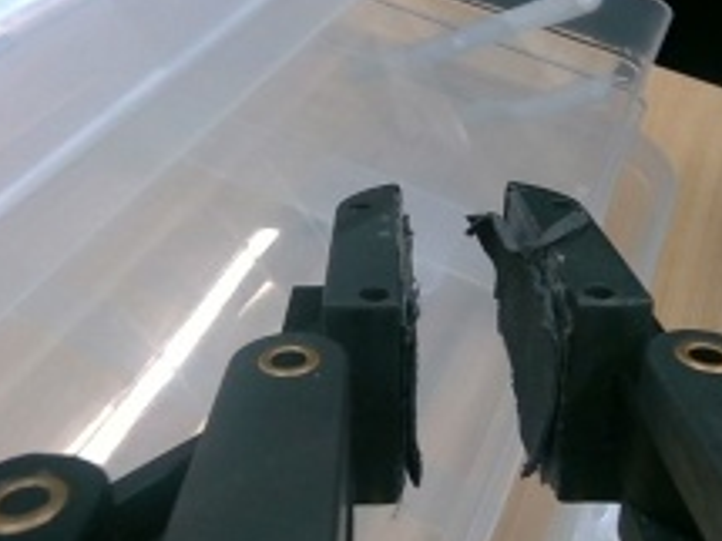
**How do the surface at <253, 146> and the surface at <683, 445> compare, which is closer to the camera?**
The surface at <683, 445>.

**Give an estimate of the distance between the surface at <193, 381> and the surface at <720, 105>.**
0.411 m.

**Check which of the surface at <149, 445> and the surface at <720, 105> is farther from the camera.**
The surface at <720, 105>.

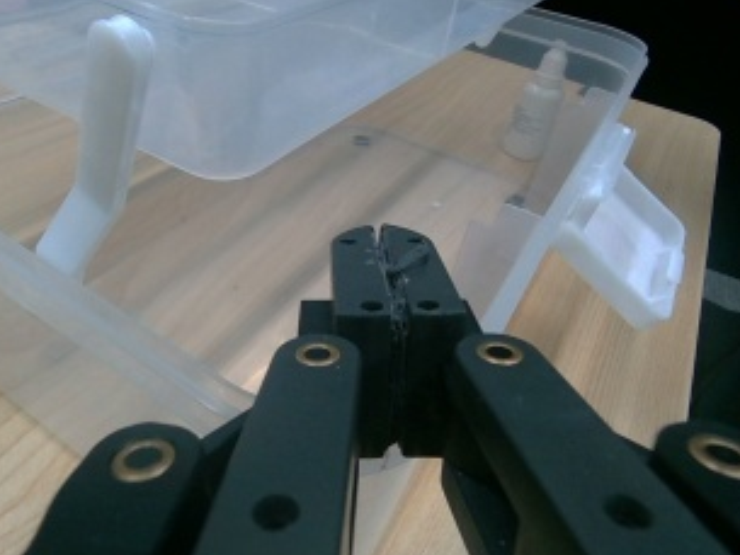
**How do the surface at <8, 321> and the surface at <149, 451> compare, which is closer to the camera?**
The surface at <149, 451>.

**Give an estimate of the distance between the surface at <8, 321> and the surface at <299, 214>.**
0.177 m.

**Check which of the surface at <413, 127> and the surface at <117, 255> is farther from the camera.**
The surface at <413, 127>.

